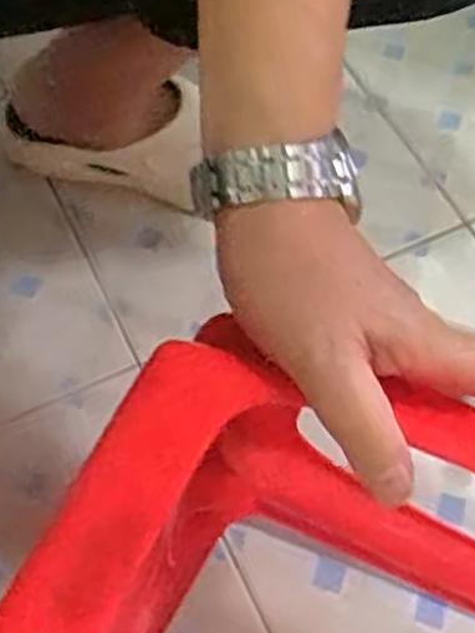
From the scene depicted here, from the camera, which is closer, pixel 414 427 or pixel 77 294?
pixel 414 427

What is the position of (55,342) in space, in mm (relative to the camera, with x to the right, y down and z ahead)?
(-140, 19, 670)

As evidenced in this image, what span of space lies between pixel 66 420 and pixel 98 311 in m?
0.093

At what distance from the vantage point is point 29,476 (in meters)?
0.609

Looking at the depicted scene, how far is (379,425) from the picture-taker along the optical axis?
297 millimetres

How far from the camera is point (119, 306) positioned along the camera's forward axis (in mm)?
678

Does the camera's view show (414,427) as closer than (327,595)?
Yes

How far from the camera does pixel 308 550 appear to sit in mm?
581

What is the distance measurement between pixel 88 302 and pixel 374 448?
42.3cm

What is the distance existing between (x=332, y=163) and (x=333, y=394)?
0.288ft

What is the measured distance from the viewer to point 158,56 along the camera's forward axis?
673 mm

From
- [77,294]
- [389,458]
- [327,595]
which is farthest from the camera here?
[77,294]

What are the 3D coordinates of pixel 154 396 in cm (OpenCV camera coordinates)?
(-3.0, 2.9, 31.7)

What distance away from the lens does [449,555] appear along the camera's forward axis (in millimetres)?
550

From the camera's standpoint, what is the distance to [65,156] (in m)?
0.726

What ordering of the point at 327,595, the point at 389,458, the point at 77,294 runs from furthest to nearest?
the point at 77,294, the point at 327,595, the point at 389,458

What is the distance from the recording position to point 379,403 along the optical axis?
297 millimetres

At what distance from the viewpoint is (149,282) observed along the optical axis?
0.680 m

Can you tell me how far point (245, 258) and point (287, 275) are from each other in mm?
17

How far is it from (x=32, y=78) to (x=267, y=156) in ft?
1.504

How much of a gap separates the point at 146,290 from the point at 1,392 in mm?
131

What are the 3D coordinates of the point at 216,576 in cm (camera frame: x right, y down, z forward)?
(-1.3, 17.1, 57.8)

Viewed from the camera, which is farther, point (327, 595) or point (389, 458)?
point (327, 595)
